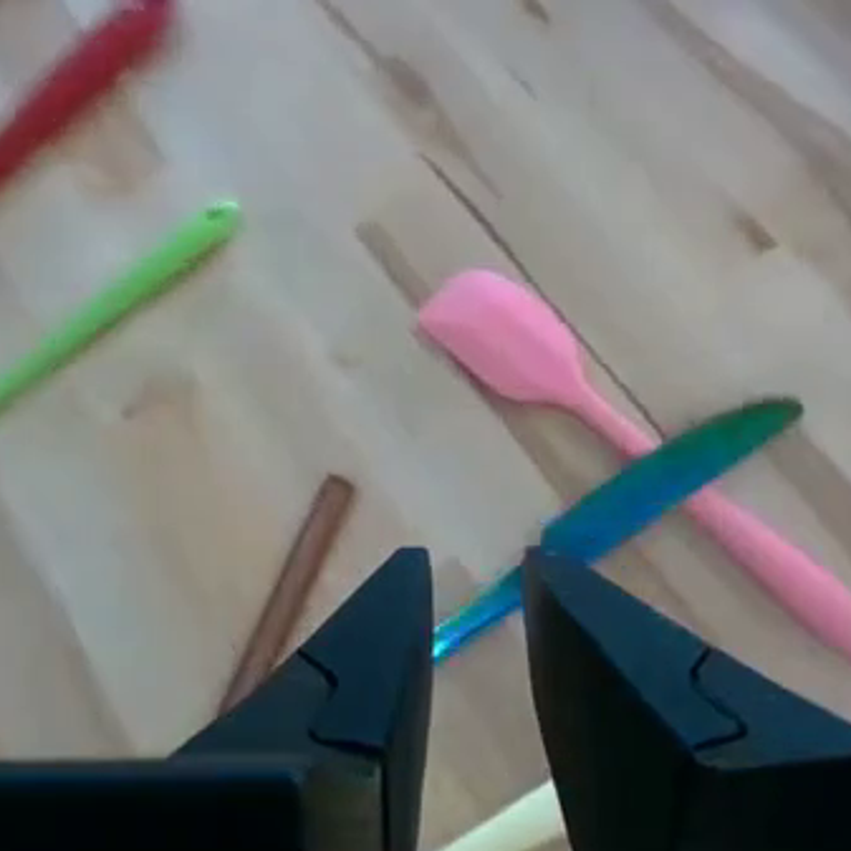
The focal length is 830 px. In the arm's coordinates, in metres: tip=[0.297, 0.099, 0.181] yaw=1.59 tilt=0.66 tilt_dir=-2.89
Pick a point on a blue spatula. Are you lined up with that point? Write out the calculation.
Blue spatula: at (647, 493)
Going straight down, the gripper lands at: (541, 651)
Error right in the image ≈ 0.039 m
Error up in the image ≈ 0.053 m
Image right, in the arm's axes = (cos(yaw), sin(yaw)) = (cos(1.59), sin(1.59)) = (-0.019, 1.000)
Image up, in the arm's axes = (-sin(yaw), cos(yaw)) = (-1.000, -0.019)
Move = error right × image right + error up × image up = 0.039 × (-0.019, 1.000) + 0.053 × (-1.000, -0.019) = (-0.054, 0.038) m
Goal = tip + move = (0.297, 0.099) + (-0.054, 0.038) = (0.243, 0.137) m
Length of the move = √((-0.054)² + 0.038²) = 0.066 m
Lined up (within 0.02 m)? 0.066 ≥ 0.02, so no
